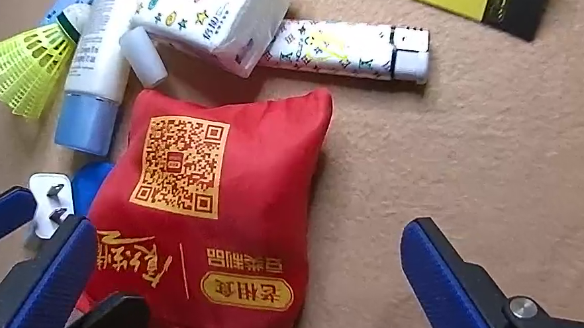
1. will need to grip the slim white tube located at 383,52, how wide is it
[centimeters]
About 2.2 cm.
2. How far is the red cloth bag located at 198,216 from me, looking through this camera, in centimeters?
About 13.6 cm.
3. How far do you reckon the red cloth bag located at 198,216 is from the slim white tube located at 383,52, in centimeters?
About 9.4 cm.
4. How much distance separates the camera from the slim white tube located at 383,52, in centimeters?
About 15.5 cm.
